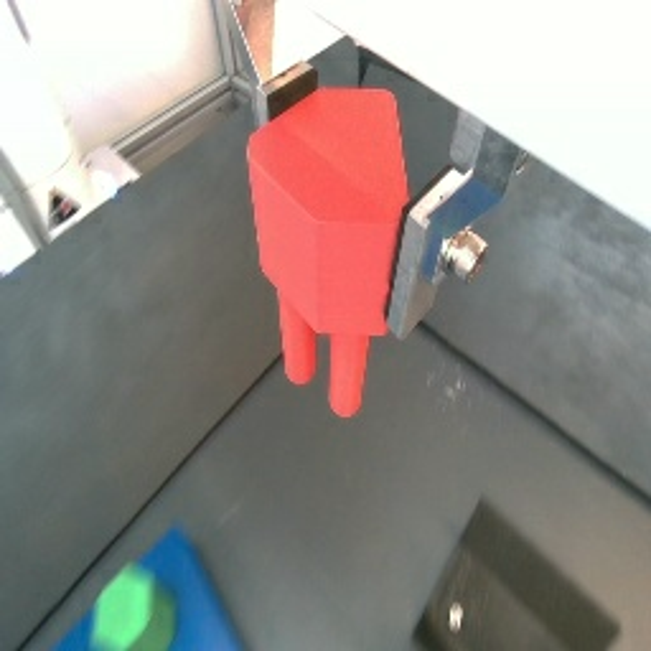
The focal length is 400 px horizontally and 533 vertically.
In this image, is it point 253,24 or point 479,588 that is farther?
point 479,588

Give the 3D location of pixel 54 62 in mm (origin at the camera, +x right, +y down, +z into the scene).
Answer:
(-428, -325, 641)

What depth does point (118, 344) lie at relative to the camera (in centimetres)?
39.1

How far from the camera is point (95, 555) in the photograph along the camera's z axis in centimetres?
37.8

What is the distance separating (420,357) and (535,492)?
0.521ft

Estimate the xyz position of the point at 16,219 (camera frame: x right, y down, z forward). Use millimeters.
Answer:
(-329, -89, 431)

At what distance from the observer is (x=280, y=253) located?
0.139m

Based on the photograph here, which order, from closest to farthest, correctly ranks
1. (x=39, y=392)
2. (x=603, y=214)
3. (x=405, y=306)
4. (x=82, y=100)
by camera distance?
(x=405, y=306) → (x=39, y=392) → (x=603, y=214) → (x=82, y=100)

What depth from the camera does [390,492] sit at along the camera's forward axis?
40.2 cm

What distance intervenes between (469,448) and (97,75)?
2.478ft

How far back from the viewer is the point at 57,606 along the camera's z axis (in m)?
0.364

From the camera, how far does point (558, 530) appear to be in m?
0.376

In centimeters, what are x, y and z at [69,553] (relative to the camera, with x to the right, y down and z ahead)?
(-23.1, 15.7, 36.7)

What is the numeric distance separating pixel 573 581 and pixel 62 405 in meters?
0.458

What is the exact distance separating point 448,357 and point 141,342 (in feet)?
1.132

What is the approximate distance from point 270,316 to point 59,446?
23.4cm

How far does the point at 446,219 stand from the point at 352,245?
0.093ft

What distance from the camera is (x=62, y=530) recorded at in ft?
1.195

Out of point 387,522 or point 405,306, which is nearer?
point 405,306

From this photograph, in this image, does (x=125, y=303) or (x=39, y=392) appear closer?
(x=39, y=392)

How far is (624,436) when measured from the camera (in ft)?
1.266

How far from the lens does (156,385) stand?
1.343ft

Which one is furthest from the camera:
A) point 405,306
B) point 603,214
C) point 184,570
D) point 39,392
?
point 603,214
